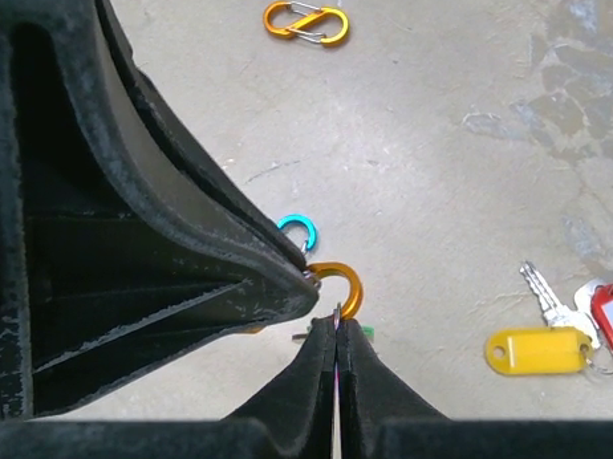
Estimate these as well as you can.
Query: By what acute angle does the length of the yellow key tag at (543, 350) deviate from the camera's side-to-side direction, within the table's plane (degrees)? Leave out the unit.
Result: 2
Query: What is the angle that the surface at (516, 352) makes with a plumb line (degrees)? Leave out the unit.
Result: 80
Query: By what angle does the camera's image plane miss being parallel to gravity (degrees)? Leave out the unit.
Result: 71
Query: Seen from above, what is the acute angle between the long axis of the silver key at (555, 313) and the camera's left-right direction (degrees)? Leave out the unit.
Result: 48
